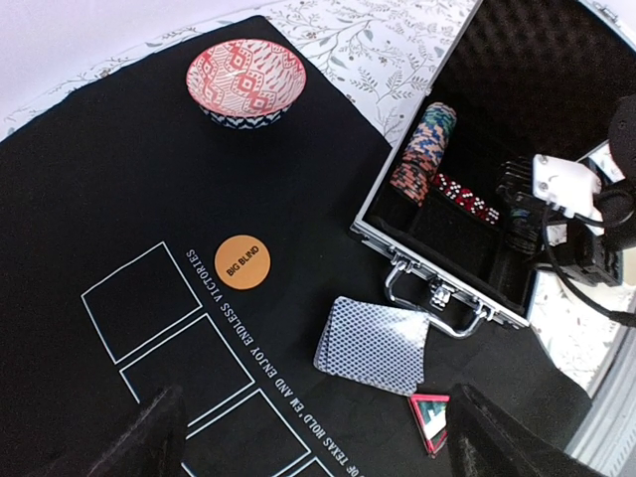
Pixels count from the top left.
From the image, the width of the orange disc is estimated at 0.048 m.
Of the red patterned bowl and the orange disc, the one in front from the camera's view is the orange disc.
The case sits 0.277 m from the camera.
